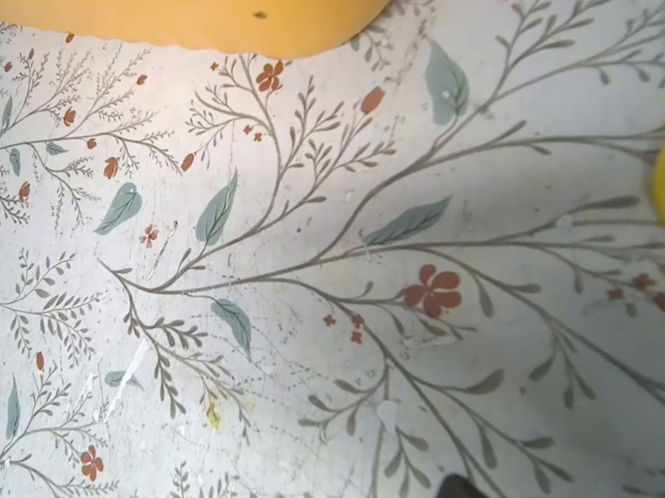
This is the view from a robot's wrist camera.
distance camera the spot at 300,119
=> Estimated at 18.3cm.
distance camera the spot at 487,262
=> Estimated at 15.1cm.
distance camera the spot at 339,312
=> Estimated at 16.2cm.
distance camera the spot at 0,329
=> Estimated at 22.3cm.
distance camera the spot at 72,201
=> Estimated at 22.2cm.
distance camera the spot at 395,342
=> Estimated at 15.4cm.
